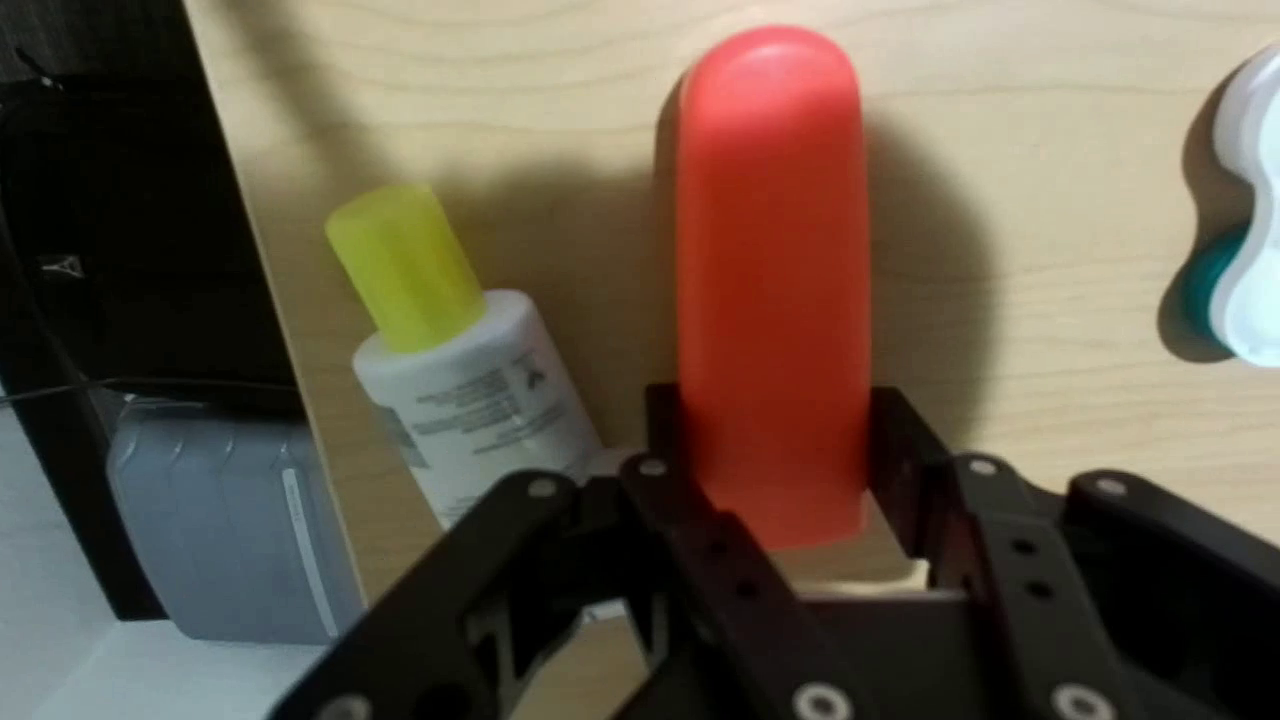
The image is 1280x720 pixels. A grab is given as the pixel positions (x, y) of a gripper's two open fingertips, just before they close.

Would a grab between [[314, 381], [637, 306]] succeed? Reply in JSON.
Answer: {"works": true}

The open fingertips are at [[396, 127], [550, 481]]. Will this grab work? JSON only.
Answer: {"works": true}

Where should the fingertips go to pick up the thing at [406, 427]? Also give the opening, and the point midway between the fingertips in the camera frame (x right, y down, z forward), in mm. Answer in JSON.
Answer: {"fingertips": [[343, 379], [600, 302]], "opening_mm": 63, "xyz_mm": [-40, -5, 165]}

